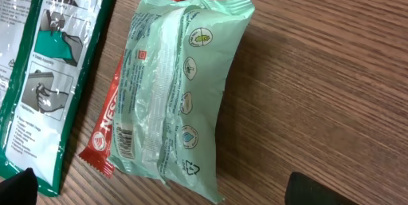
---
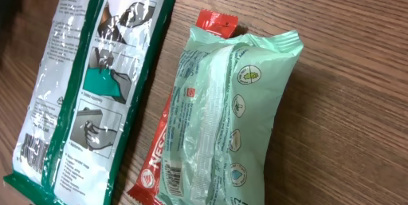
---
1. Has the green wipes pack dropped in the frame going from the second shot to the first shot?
no
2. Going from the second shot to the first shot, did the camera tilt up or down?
down
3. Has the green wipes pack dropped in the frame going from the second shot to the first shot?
no
